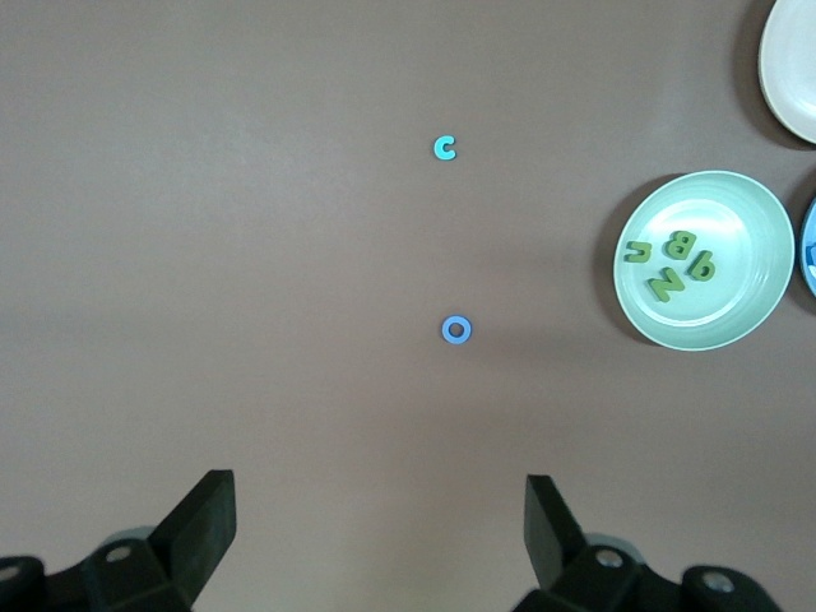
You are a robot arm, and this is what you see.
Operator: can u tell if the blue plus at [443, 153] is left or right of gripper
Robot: Right!
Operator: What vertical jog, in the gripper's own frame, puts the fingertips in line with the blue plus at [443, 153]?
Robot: Up by 19.9 cm
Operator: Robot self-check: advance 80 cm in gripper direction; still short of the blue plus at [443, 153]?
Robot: nope
